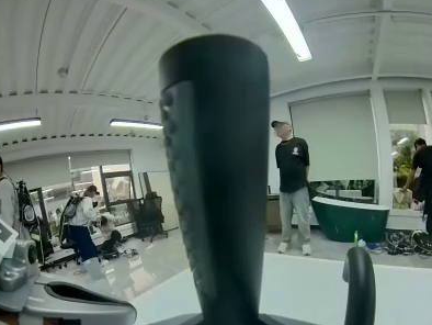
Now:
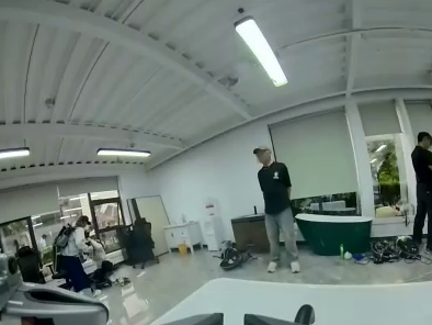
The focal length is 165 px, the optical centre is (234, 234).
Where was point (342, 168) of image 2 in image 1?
[363, 153]
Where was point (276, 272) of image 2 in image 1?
[287, 253]
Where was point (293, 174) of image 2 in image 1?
[311, 154]
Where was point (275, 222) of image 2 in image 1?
[290, 201]
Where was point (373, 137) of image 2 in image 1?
[397, 126]
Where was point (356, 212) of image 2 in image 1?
[373, 201]
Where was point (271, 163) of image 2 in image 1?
[290, 137]
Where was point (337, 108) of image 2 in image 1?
[361, 91]
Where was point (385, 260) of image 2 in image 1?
[399, 252]
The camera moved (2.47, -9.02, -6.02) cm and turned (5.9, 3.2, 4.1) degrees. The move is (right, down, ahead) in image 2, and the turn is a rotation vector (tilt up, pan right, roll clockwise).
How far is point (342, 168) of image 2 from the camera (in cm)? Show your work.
Match in image 1: (363, 153)
Lens distortion: too large to triangulate
Estimated depth: about 257.8 cm
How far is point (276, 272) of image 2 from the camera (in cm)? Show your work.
Match in image 1: (287, 253)
Lens distortion: small
Corrected for the turn = (287, 253) rotated by (-5.9, -3.2, -4.1) degrees = (280, 266)
Parallax in y = 266 - 272 = -6 px, too small to triangulate
Estimated depth: about 219.5 cm
